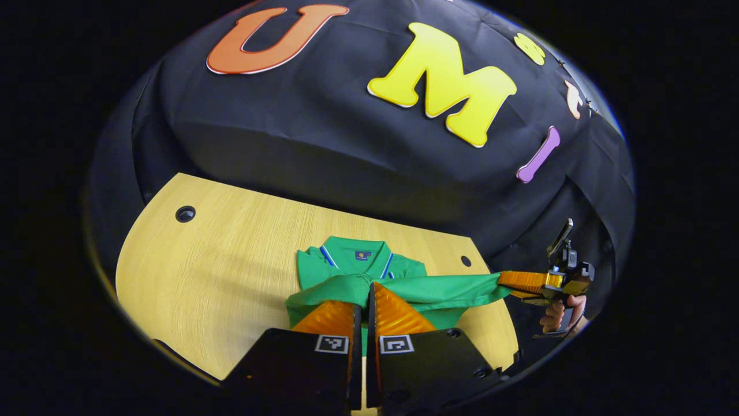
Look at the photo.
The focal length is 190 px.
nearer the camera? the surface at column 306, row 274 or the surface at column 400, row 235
The surface at column 306, row 274 is the nearer one.
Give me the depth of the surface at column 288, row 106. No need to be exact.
Looks like 28 centimeters.
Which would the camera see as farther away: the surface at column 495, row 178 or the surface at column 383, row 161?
Farther: the surface at column 495, row 178
